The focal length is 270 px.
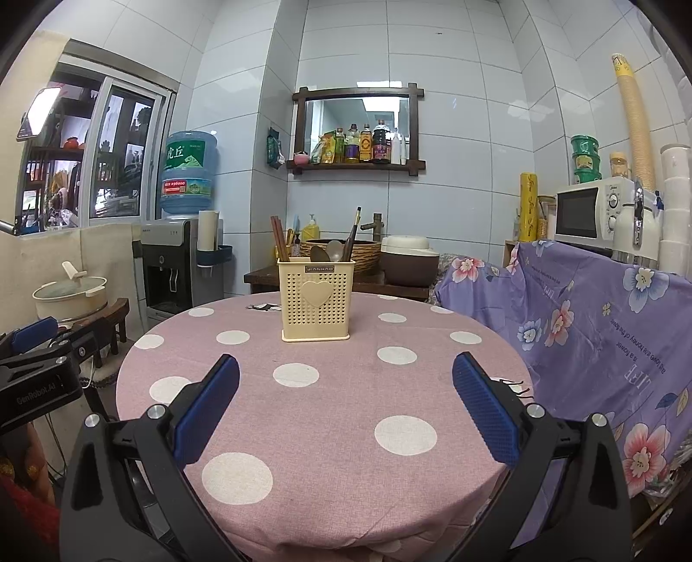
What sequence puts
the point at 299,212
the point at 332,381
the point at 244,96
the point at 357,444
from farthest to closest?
the point at 299,212, the point at 244,96, the point at 332,381, the point at 357,444

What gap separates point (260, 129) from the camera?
1.10m

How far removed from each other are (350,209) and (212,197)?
0.75 m

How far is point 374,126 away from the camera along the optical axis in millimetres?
1340

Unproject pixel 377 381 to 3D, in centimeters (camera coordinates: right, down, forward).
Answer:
(4.7, 15.2, 37.4)

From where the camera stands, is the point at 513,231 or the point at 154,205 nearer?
the point at 154,205

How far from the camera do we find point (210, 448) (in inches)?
8.33

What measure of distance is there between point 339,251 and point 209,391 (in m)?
0.47

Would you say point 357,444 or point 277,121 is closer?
point 357,444

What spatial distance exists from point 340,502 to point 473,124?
168.1cm

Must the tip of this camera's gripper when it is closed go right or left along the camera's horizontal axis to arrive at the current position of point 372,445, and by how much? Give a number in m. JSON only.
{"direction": "right", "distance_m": 0.027}

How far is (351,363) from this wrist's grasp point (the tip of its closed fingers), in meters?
0.32

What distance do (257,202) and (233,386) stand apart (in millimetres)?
1231

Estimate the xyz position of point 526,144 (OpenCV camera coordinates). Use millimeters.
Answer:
(1077, -808, 1167)

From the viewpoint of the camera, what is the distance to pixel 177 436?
57 mm

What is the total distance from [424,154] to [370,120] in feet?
1.22

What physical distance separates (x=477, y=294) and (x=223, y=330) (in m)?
0.84

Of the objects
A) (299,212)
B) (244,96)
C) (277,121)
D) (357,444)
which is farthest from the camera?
(299,212)

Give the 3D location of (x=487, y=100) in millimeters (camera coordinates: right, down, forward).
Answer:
(849, -1072, 1157)

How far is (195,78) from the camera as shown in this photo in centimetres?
105.5

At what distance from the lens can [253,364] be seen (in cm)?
40.5

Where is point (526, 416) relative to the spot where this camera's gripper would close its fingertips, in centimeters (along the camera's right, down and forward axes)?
(5.6, 0.7, -6.8)

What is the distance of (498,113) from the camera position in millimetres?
1161

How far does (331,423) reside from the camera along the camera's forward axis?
0.921 ft

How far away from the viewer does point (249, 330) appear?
539mm

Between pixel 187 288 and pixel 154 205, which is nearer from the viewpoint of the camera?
pixel 187 288

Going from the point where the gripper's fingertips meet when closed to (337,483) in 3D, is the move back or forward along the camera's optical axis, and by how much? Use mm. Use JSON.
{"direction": "forward", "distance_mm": 61}
